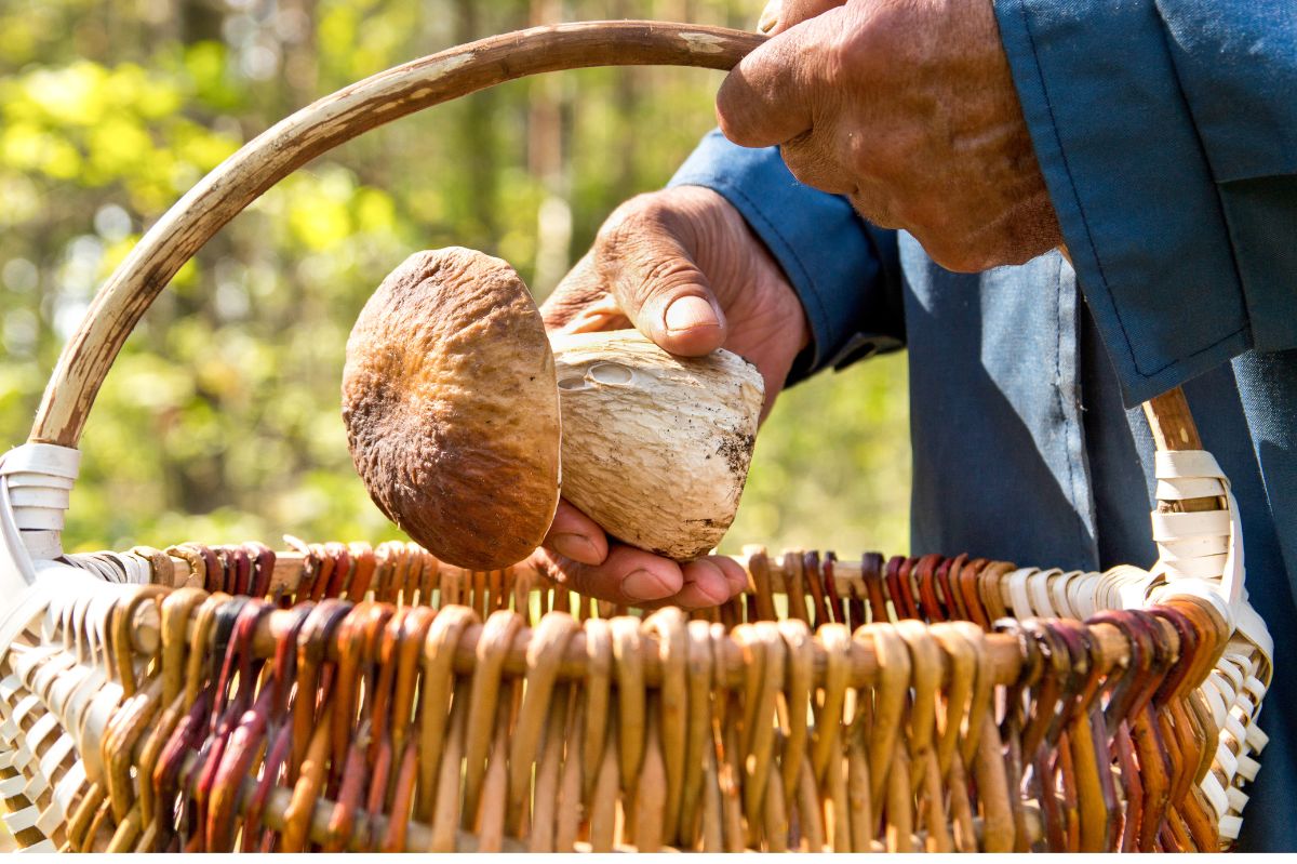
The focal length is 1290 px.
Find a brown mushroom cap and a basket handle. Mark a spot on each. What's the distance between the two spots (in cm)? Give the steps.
Brown mushroom cap: at (456, 408), depth ~ 33.5 cm
Basket handle: at (400, 103), depth ~ 35.7 cm
Gap across the image ~ 8.7 cm
Depth gap = 35.7 - 33.5 = 2.2 cm
Straight-line distance = sqrt(gap across the image**2 + depth gap**2) = sqrt(8.7**2 + 2.2**2) = 9.0 cm
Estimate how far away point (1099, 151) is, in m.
0.32
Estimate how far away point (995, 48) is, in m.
0.32
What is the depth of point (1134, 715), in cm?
29.7
